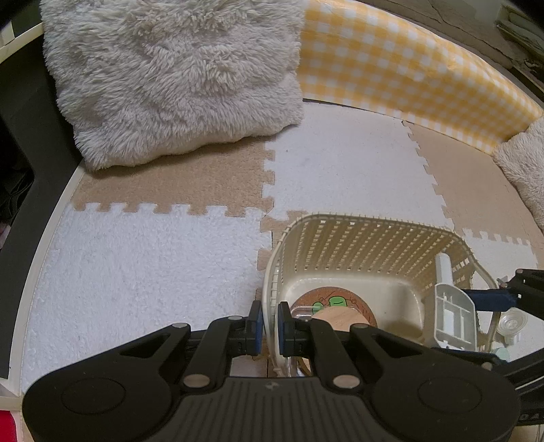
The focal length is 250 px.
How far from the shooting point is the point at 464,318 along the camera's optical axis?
14.3 centimetres

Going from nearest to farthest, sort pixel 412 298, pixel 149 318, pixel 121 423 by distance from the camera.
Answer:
pixel 121 423
pixel 149 318
pixel 412 298

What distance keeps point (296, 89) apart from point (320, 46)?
0.102m

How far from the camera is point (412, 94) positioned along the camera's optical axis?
380 mm

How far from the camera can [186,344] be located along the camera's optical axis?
86 mm

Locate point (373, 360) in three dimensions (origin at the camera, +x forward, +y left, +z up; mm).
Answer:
(67, -31, -34)

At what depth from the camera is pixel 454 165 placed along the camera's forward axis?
398mm

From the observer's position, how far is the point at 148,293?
23.9 cm

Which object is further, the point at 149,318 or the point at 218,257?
the point at 218,257

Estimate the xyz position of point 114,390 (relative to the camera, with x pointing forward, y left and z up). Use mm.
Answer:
(48, 40, -36)

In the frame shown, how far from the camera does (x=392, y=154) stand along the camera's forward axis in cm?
38.1

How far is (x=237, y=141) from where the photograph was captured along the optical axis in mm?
359

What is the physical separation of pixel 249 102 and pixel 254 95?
0.50 inches

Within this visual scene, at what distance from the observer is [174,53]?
204 millimetres

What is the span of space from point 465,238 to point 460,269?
0.170m

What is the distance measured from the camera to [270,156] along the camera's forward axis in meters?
0.348

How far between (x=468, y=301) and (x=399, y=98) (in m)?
0.441

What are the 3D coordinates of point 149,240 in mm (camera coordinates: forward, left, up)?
(269, 139, 8)

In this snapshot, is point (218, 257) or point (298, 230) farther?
point (218, 257)

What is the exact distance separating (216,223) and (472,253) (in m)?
0.273

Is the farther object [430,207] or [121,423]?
[430,207]

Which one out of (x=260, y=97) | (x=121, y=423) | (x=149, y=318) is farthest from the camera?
(x=260, y=97)

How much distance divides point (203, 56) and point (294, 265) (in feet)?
0.826
